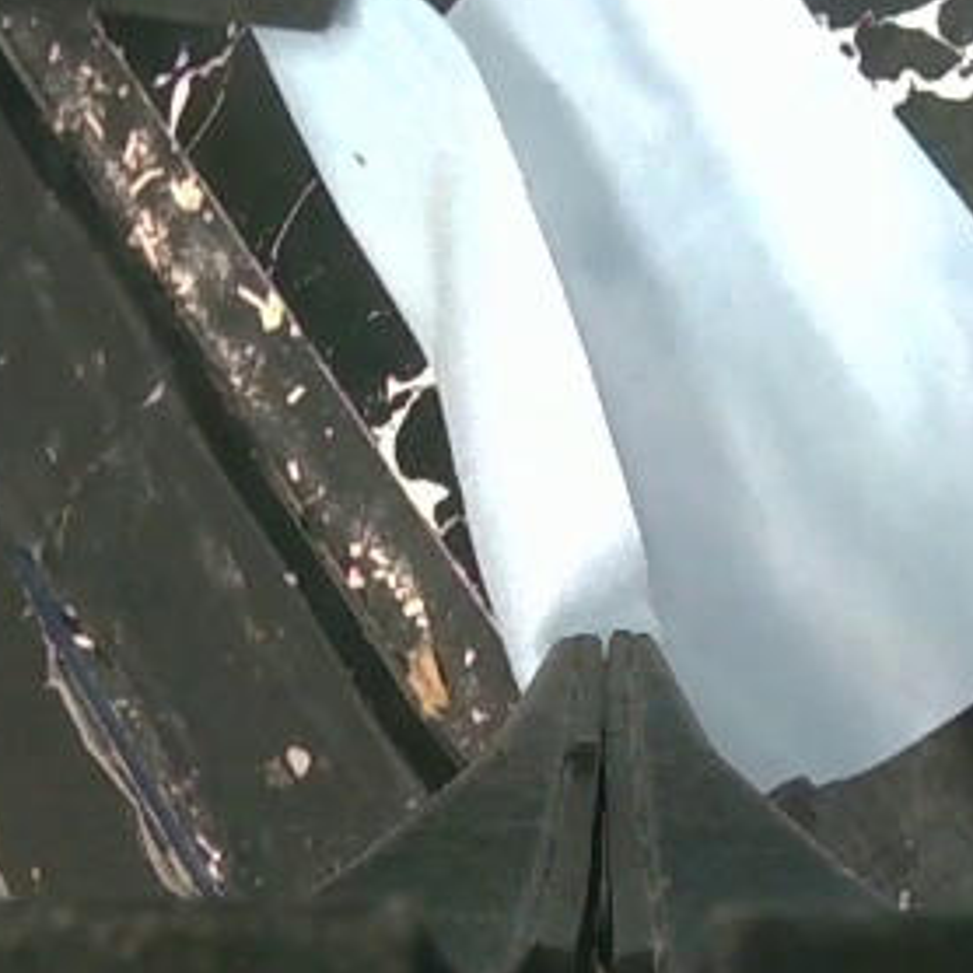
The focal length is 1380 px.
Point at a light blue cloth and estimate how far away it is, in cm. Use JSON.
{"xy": [771, 421], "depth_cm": 20.5}
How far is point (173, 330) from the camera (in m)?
0.283
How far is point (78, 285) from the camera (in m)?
0.288
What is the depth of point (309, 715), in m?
0.265
